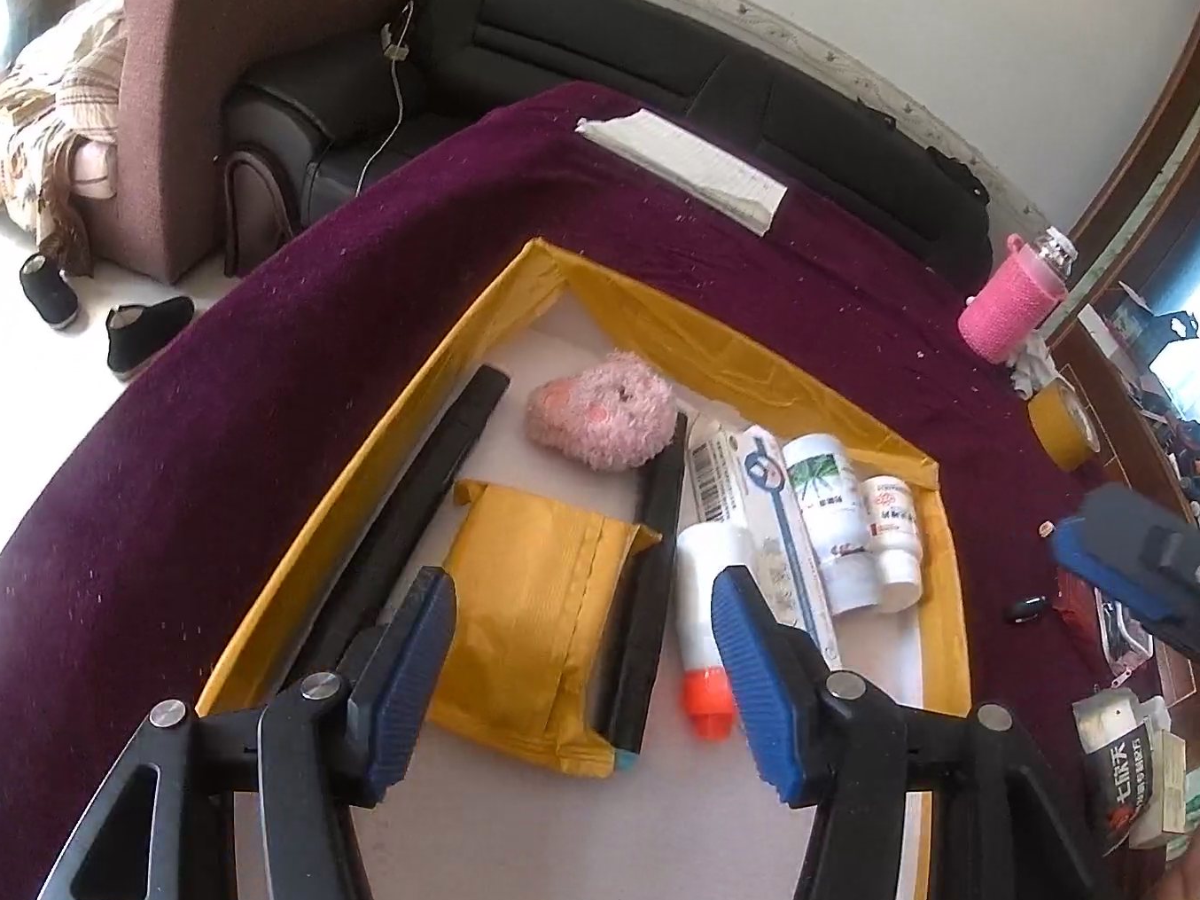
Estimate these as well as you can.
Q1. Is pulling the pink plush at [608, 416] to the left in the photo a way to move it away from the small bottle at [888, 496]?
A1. yes

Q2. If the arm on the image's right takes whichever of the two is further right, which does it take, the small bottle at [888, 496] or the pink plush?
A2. the small bottle

